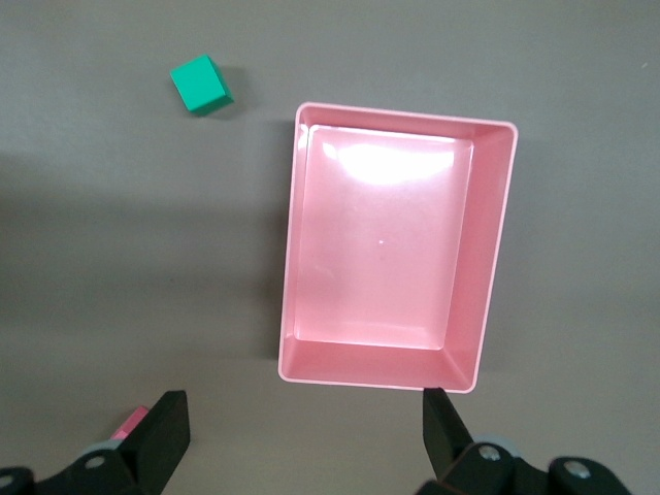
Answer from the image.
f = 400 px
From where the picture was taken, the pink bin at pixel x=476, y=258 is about 19.6 inches away.
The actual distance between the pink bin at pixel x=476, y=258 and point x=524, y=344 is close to 7.2 inches.
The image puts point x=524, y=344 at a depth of 22.9 inches.
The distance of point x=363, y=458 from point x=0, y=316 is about 22.3 inches.
